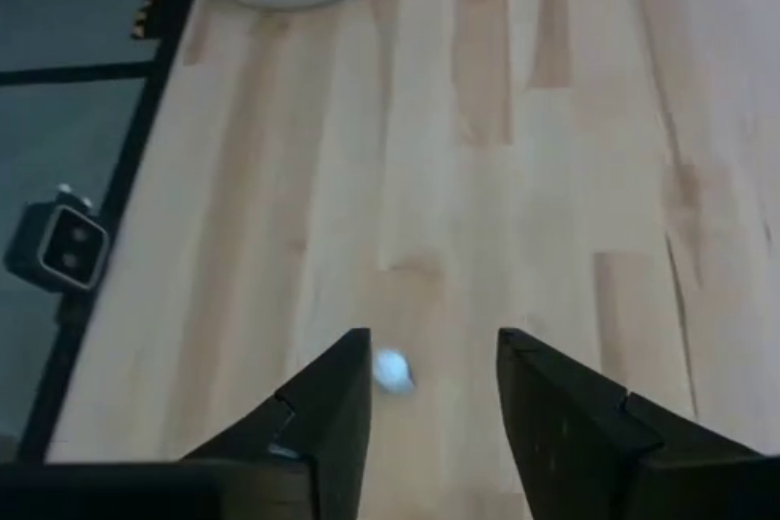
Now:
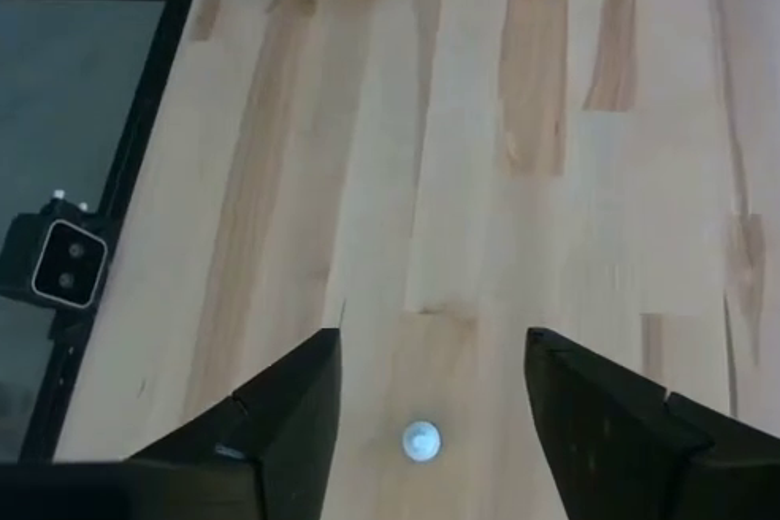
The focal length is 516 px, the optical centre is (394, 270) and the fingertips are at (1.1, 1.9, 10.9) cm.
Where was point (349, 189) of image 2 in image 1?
[323, 172]
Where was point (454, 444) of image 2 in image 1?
[427, 382]
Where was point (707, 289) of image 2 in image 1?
[650, 228]
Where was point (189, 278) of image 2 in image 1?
[180, 259]
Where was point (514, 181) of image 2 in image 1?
[469, 153]
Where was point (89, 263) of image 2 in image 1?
[90, 247]
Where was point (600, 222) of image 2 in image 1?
[548, 181]
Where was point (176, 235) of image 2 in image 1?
[169, 224]
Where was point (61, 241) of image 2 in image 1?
[66, 226]
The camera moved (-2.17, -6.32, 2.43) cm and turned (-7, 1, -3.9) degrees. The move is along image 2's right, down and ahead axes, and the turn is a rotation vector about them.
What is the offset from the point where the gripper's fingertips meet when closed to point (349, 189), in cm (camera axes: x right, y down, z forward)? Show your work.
In image 1: (323, 172)
Lens distortion: small
Corrected for the turn = (323, 172) rotated by (7, -1, 3.9) degrees = (321, 99)
Disparity in y = 99 − 189 = -90 px
Pixels from centre = 99 − 270 = -171 px
Depth = (focal length × move down − pixels from centre × move ahead) ÷ disparity = (516 × (-6.32) − (-171) × 2.43) ÷ (-90) = (-3261.12 − (-415.53)) ÷ (-90) = -2845.59 ÷ (-90) = 31.6 cm
Right of the camera = (x − centre x) × depth ÷ focal length = (349 − 394) × 31.6 ÷ 516 = -2.8 cm
Down from the camera = (y − centre y) × depth ÷ focal length = (189 − 270) × 31.6 ÷ 516 = -5.0 cm
Offset = (right, down, depth) − fingertips = (-2.8, -5.0, 31.6) − (1.1, 1.9, 10.9) = (-3.9, -6.9, 20.7) cm
Between the fingers? no
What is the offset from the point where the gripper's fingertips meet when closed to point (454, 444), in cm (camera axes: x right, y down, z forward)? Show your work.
In image 1: (427, 382)
Lens distortion: small
Corrected for the turn = (427, 382) rotated by (7, -1, 3.9) degrees = (412, 319)
Disparity in y = 319 − 444 = -125 px
Pixels from centre = 319 − 270 = 49 px
Depth = (focal length × move down − pixels from centre × move ahead) ÷ disparity = (516 × (-6.32) − 49 × 2.43) ÷ (-125) = (-3261.12 − 119.07) ÷ (-125) = -3380.19 ÷ (-125) = 27.0 cm
Right of the camera = (x − centre x) × depth ÷ focal length = (454 − 394) × 27.0 ÷ 516 = 3.1 cm
Down from the camera = (y − centre y) × depth ÷ focal length = (444 − 270) × 27.0 ÷ 516 = 9.1 cm
Offset = (right, down, depth) − fingertips = (3.1, 9.1, 27.0) − (1.1, 1.9, 10.9) = (2.0, 7.2, 16.1) cm
Between the fingers? no
